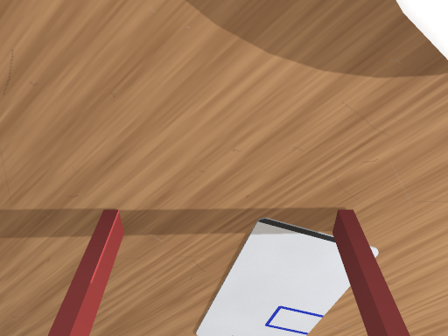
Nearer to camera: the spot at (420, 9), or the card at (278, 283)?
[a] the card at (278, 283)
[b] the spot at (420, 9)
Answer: [b]
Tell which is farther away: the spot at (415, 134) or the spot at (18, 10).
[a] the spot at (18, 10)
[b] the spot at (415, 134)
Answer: [b]
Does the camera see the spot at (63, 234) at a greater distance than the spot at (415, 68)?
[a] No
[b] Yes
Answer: [b]
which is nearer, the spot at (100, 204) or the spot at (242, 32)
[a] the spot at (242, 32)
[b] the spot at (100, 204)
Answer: [a]
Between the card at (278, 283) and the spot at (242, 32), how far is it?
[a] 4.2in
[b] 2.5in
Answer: [a]
